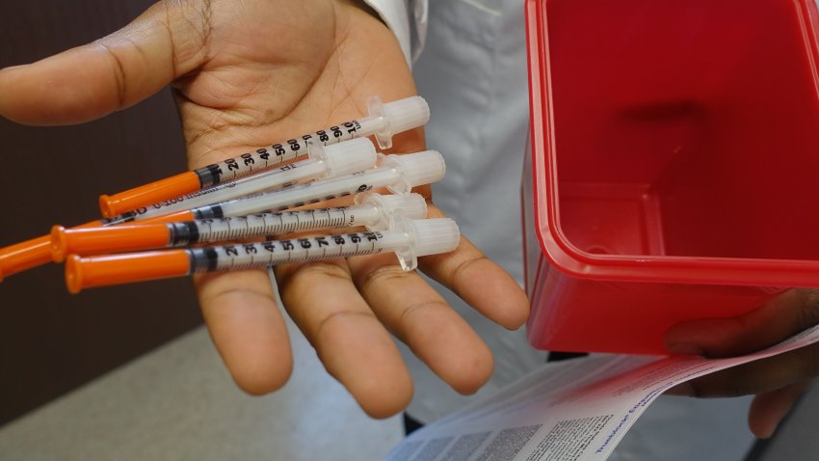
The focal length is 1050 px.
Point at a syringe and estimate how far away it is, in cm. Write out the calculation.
Position in the image: (265, 253)
Endpoints: (66, 273), (459, 235)
Span in the image = √((459 − 66)² + (273 − 235)²) = 395 px
Physical span ≈ 12.0 cm
Depth = focal length × physical span ÷ span in the image = 1050 × 12.0 ÷ 395 = 31.9 cm
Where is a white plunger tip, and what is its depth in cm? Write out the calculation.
Position in the image: (349, 157)
Endpoints: (325, 161), (375, 150)
Span in the image = √((375 − 325)² + (161 − 150)²) = 51 px
Physical span ≈ 1.7 cm
Depth = focal length × physical span ÷ span in the image = 1050 × 1.7 ÷ 51 = 35.0 cm
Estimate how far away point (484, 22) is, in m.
0.400
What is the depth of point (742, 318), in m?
0.337
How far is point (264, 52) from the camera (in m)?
0.365
